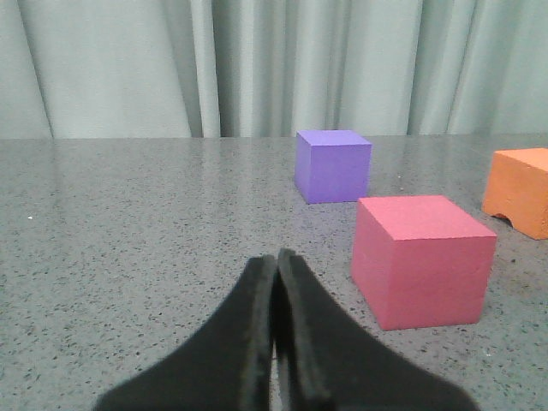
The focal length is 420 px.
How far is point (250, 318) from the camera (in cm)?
8.3
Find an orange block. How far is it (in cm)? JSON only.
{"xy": [516, 192], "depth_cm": 36.5}
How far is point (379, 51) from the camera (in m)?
0.649
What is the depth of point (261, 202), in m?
0.413
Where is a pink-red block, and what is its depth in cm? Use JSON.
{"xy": [423, 254], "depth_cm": 22.8}
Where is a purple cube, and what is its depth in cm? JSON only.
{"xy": [331, 163], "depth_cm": 40.0}
